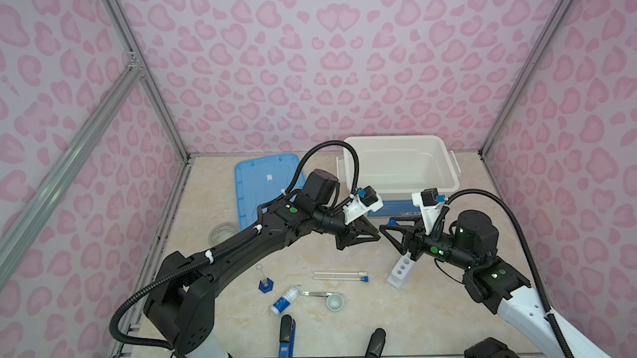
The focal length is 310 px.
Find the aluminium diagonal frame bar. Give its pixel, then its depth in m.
(132, 75), 0.891 m
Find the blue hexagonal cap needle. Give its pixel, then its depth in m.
(265, 285), 0.894 m
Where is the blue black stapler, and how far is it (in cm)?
(287, 337), 76.6 cm
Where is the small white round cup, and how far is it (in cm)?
(335, 302), 85.6 cm
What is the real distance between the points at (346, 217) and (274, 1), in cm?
61.9
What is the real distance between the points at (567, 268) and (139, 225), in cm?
126.8
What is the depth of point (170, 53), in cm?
95.1
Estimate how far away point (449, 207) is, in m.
0.633
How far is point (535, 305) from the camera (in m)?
0.510
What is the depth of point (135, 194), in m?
0.967
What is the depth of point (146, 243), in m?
1.020
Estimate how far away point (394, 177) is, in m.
1.165
